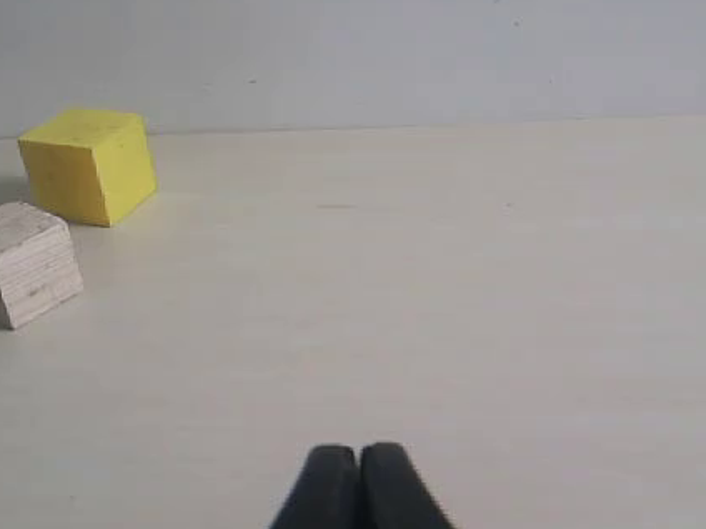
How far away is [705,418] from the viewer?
383 millimetres

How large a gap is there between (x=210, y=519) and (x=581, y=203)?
339 millimetres

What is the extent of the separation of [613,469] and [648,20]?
40.4 cm

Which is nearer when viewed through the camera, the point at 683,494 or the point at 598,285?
the point at 683,494

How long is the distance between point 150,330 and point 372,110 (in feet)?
1.002

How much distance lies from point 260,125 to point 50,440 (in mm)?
371

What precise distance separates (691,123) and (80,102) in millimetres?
501

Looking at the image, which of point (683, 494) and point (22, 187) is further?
point (22, 187)

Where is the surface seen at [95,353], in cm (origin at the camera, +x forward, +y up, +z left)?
(44.9, -4.9, 14.1)

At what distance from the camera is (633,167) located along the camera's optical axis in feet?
1.975

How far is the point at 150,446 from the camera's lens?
1.266 ft

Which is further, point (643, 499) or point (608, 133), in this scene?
point (608, 133)

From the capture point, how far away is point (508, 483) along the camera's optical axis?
1.165ft

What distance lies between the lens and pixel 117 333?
46.4 cm

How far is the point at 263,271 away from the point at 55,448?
170 millimetres

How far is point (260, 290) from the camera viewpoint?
0.492 meters

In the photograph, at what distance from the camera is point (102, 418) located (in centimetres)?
40.4

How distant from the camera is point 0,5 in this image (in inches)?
25.78

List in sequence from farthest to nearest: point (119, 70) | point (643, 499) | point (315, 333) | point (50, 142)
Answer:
point (119, 70) > point (50, 142) > point (315, 333) > point (643, 499)

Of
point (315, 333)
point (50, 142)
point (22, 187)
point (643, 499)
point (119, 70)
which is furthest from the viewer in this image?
point (119, 70)

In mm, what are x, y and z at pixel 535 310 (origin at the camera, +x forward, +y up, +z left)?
(461, -26, -102)

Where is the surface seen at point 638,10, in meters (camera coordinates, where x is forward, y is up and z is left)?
(0.629, 0.192, -0.215)

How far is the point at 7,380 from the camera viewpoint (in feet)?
1.421
